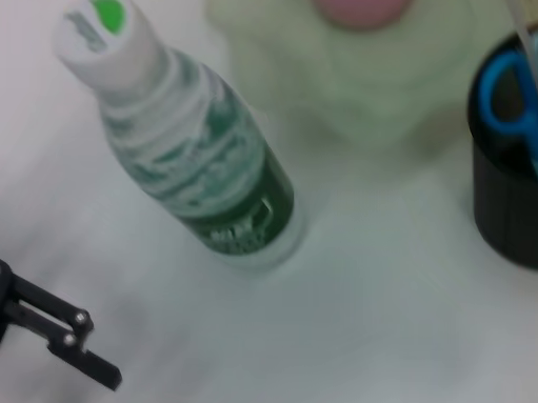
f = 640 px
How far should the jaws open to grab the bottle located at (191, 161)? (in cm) 5.7 centimetres.
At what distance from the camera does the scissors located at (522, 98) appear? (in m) 0.280 metres.
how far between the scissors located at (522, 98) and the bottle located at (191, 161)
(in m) 0.145 metres.
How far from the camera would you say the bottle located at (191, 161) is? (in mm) 265 millimetres.
